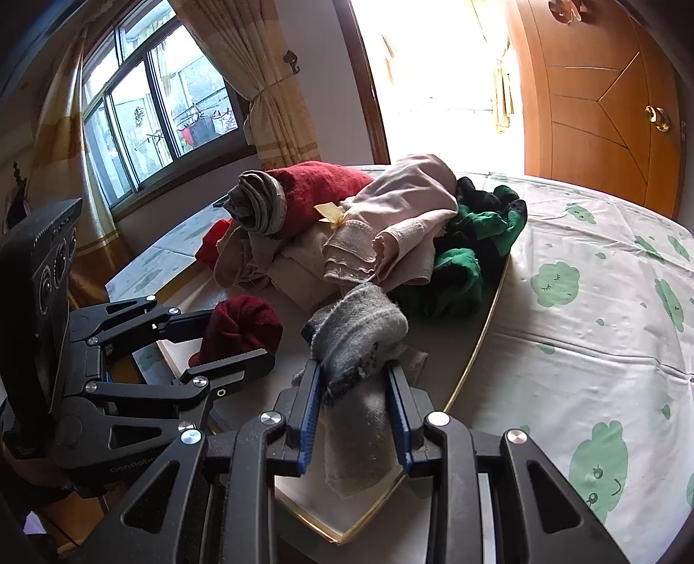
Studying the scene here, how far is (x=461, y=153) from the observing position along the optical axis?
2275 mm

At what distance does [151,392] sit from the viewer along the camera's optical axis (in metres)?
0.098

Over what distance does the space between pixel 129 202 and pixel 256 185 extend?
2166mm

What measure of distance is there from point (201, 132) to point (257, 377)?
1711 mm

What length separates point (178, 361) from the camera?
8.11 inches

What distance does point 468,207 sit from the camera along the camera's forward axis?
0.191 metres

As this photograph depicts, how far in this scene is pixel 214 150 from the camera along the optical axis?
1208 mm

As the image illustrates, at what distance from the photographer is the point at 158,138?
47.92 inches

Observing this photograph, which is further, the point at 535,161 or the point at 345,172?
the point at 535,161

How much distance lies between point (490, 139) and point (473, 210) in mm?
2813

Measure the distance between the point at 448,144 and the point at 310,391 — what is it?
2873 mm

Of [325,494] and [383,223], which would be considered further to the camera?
[383,223]

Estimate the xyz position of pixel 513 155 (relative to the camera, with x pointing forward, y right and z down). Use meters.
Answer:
(2.101, 1.713, -1.501)

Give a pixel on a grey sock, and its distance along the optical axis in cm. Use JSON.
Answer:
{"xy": [360, 335], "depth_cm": 11.4}

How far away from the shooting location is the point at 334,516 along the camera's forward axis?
0.330 feet

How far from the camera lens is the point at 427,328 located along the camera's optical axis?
181mm

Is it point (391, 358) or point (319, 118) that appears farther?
point (319, 118)

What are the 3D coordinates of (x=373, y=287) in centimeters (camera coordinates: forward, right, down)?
(12.8, 1.1, -0.5)

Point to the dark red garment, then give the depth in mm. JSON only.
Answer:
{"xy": [243, 322], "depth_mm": 155}
